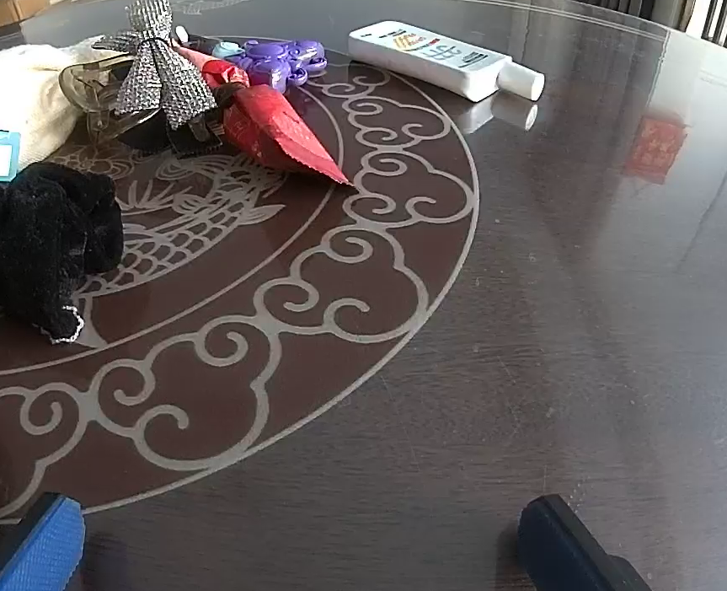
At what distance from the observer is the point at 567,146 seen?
236 mm

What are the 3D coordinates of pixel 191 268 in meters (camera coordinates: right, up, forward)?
(-0.057, 0.010, 0.166)

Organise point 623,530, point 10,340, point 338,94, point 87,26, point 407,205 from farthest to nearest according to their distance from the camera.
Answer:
point 87,26 > point 338,94 > point 407,205 > point 10,340 > point 623,530

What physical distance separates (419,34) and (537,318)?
0.690ft

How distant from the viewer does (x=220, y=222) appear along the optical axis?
0.597 ft

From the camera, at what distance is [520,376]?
0.471 ft

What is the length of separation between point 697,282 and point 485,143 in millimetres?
112

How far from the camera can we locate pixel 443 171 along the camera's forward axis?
21.1 centimetres

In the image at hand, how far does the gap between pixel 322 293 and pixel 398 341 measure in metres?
0.029

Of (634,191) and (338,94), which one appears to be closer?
(634,191)

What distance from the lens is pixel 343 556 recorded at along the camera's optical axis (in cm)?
10.7

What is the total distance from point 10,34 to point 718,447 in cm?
63.2

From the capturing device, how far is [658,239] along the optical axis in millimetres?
192

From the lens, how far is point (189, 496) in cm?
11.4

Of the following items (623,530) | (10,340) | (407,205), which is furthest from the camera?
(407,205)

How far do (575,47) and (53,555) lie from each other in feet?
1.419

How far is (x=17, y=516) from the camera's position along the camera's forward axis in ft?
0.339

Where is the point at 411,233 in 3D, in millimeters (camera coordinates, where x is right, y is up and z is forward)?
(17, 22, 182)

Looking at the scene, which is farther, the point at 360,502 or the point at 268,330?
the point at 268,330

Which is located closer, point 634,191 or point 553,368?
point 553,368

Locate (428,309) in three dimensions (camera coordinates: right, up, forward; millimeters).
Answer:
(20, -4, 158)

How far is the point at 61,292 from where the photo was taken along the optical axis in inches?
5.19

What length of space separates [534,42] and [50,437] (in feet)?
1.273
